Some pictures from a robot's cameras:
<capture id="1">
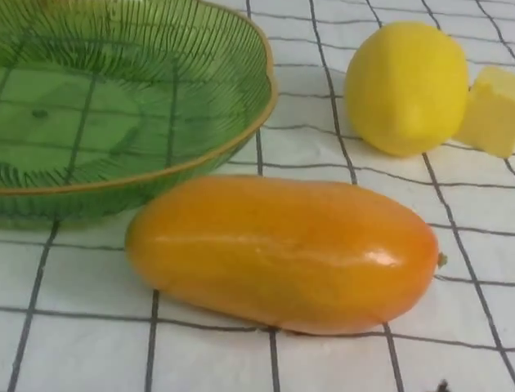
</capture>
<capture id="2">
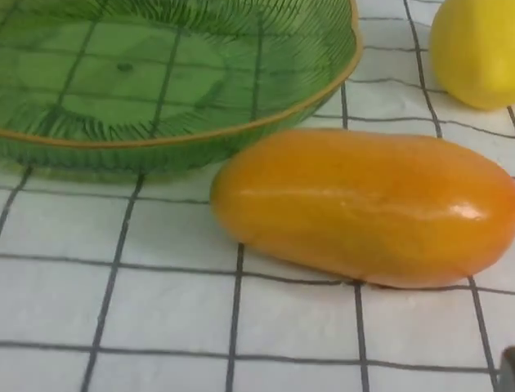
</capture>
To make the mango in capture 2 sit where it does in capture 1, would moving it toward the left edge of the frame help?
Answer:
yes
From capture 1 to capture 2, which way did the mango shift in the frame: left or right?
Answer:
right
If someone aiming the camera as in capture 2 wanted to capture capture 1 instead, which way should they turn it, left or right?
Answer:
right
